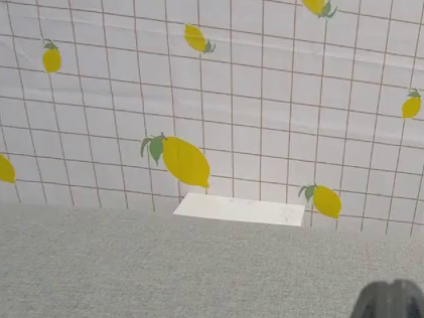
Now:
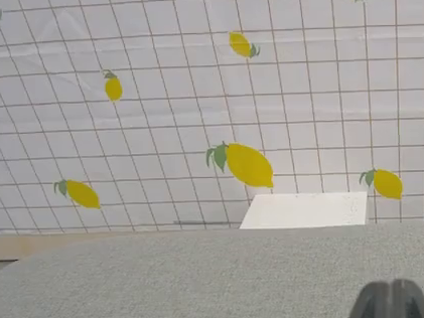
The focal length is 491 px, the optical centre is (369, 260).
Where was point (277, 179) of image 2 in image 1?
[213, 180]
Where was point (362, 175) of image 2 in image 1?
[301, 189]
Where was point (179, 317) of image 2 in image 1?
[84, 286]
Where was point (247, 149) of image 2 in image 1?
[186, 144]
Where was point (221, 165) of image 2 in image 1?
[155, 157]
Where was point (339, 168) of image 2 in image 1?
[280, 178]
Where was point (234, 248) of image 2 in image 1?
[156, 228]
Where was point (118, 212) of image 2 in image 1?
[36, 190]
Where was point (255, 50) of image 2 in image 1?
[209, 47]
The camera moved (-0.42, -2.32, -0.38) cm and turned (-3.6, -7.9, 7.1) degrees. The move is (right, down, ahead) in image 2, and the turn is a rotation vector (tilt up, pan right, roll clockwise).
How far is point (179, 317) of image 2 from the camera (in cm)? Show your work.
Match in image 1: (84, 286)
Lens distortion: small
Corrected for the turn = (84, 286) rotated by (3.6, 7.9, -7.1) degrees = (172, 283)
Parallax in y = 283 − 317 = -34 px
Pixels from centre = 283 − 260 = 23 px
Depth = (focal length × move down − pixels from centre × move ahead) / parallax = (491 × (-2.32) − 23 × (-0.38)) / (-34) = (-1139.12 − (-8.74)) / (-34) = -1130.38 / (-34) = 33.2 cm
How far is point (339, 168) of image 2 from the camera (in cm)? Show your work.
Match in image 1: (280, 178)
Lens distortion: small
Corrected for the turn = (280, 178) rotated by (3.6, 7.9, -7.1) degrees = (337, 155)
Parallax in y = 155 − 168 = -13 px
Pixels from centre = 155 − 260 = -105 px
Depth = (focal length × move down − pixels from centre × move ahead) / parallax = (491 × (-2.32) − (-105) × (-0.38)) / (-13) = (-1139.12 − 39.9) / (-13) = -1179.02 / (-13) = 90.7 cm
